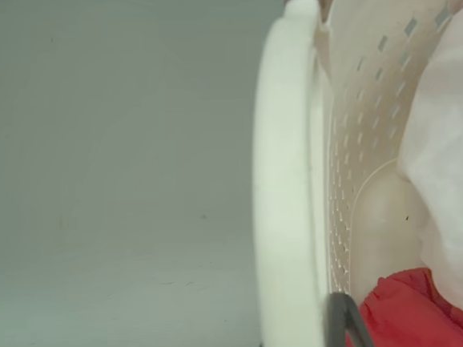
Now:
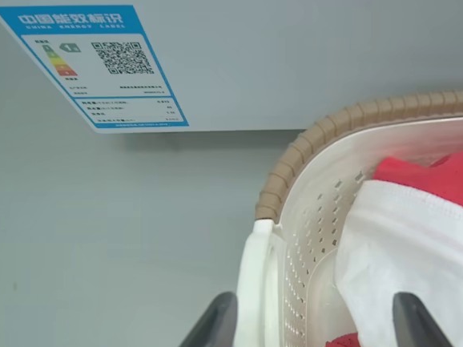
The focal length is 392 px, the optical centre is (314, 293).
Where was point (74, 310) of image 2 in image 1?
[79, 50]
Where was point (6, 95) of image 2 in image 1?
out of view
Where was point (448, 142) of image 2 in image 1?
out of view
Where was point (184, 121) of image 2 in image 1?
out of view
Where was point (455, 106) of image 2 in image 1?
out of view
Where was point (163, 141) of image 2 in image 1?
out of view
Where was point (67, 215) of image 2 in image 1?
out of view
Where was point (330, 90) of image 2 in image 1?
out of view
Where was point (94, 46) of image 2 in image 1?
out of view
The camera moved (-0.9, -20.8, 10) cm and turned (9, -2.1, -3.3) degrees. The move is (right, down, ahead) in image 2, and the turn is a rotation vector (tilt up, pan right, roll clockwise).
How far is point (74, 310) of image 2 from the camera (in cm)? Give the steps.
Match in image 1: (79, 50)
Lens distortion: too large to triangulate
Estimated depth ≈ 32.0 cm
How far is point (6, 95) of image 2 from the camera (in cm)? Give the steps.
Match in image 1: out of view, so can't triangulate
Estimated depth ≈ 35.7 cm
